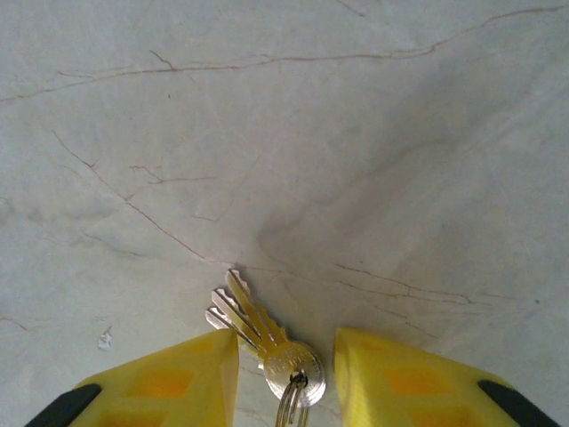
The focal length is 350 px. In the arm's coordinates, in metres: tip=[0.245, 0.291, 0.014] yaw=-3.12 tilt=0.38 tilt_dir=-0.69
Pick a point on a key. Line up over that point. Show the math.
Key: pixel (244, 311)
Spot straight below the gripper: (288, 341)
Offset right in the image ≈ -0.013 m
Offset up in the image ≈ 0.006 m
Image right, in the arm's axes = (cos(yaw), sin(yaw)) = (cos(-3.12), sin(-3.12)) = (-1.000, -0.022)
Image up, in the arm's axes = (-sin(yaw), cos(yaw)) = (0.022, -1.000)
Move = offset right * image right + offset up * image up = -0.013 * (-1.000, -0.022) + 0.006 * (0.022, -1.000) = (0.013, -0.006) m
New position = tip + move = (0.245, 0.291) + (0.013, -0.006) = (0.258, 0.285) m
Distance to move = sqrt(0.013^2 + (-0.006)^2) = 0.014 m
Lined up to begin with (within 0.02 m)? 0.014 < 0.02, so yes
